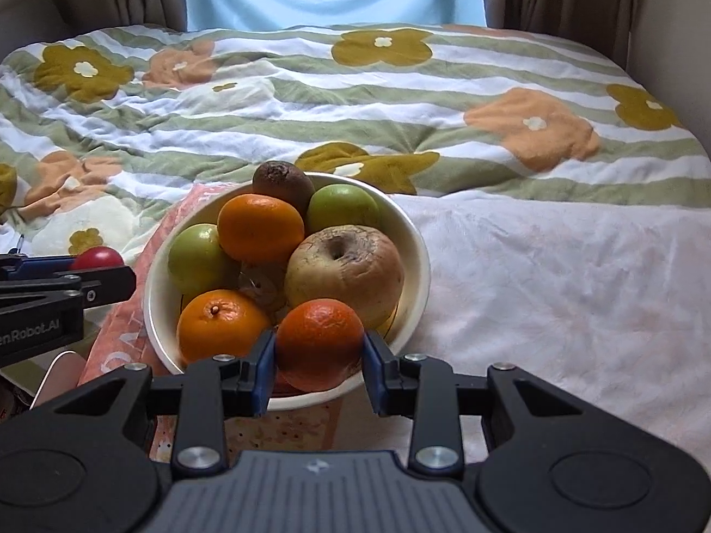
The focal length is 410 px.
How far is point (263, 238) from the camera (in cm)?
25.9
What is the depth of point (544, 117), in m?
0.728
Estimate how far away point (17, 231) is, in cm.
71.5
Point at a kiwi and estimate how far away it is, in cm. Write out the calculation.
Pixel: (282, 180)
Opposite edges: (255, 170), (311, 196)
Apparent size = √((311 − 255)² + (196 − 170)²) = 62 px
Physical size ≈ 4.7 cm
Distance = focal length × physical size / apparent size = 410 × 4.7 / 62 = 31.1 cm
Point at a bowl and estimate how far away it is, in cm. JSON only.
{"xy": [161, 293], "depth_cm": 28.8}
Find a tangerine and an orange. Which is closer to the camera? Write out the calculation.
Tangerine: pixel (318, 340), depth ≈ 13.0 cm
Orange: pixel (261, 230), depth ≈ 25.8 cm
Comparison: 13.0 < 25.8
Closer to the camera: tangerine
